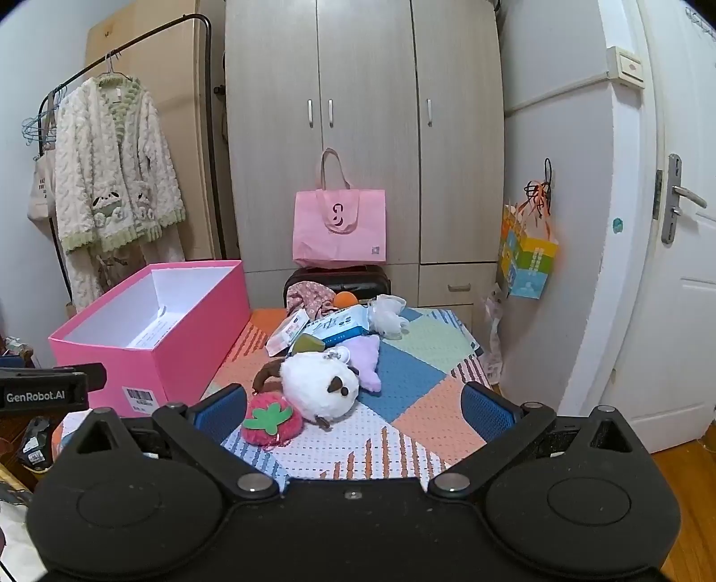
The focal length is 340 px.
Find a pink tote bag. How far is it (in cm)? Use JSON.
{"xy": [339, 227], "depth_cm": 110.7}
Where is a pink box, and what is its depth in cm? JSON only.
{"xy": [185, 344], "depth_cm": 35.6}
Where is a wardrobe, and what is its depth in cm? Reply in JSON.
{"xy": [394, 83], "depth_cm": 99.4}
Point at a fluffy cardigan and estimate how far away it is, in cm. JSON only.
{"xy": [117, 193], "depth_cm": 87.8}
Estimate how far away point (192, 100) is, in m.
1.061
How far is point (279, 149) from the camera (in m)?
1.091
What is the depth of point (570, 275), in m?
0.765
